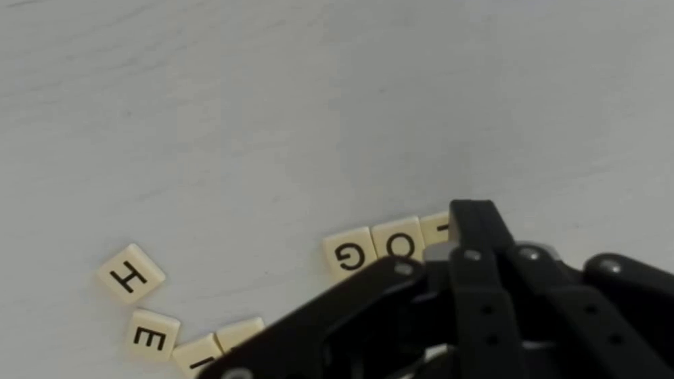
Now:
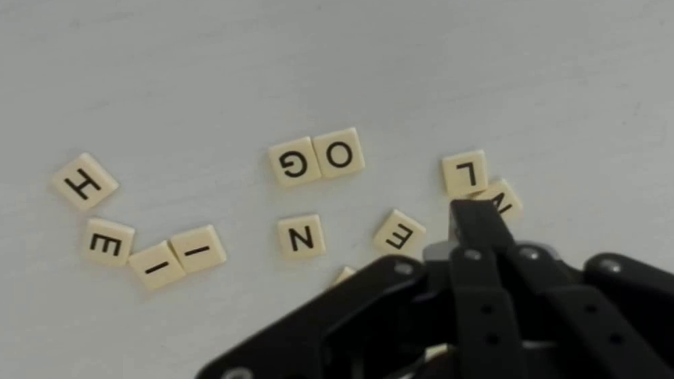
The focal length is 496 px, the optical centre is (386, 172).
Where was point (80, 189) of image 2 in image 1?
[125, 282]
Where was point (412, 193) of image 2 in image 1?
hidden
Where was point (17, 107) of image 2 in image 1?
[64, 199]
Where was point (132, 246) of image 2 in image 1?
[177, 340]
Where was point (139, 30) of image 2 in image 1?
[191, 120]
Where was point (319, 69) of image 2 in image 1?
[379, 156]
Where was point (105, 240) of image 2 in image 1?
[150, 334]
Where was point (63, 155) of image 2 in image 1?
[109, 246]
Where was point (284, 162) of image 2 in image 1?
[340, 254]
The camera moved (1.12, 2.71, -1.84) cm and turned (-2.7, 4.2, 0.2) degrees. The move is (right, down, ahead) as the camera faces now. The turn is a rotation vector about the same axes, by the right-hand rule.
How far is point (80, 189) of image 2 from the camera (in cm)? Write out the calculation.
Match in image 1: (125, 282)
Lens distortion: small
With the camera's turn undone = (125, 282) rotated by (2.7, -4.2, -0.2) degrees = (80, 263)
Shift in y = 263 − 189 = 74 px
Pixels from centre = 263 − 172 = 91 px
Depth = (focal length × move down − pixels from centre × move ahead) ÷ shift = (496 × 2.71 − 91 × (-1.84)) ÷ 74 = (1344.16 − (-167.44)) ÷ 74 = 1511.6 ÷ 74 = 20.4 cm
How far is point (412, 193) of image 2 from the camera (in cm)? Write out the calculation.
Match in image 1: hidden, so can't triangulate
Depth by eye ≈ 22.3 cm
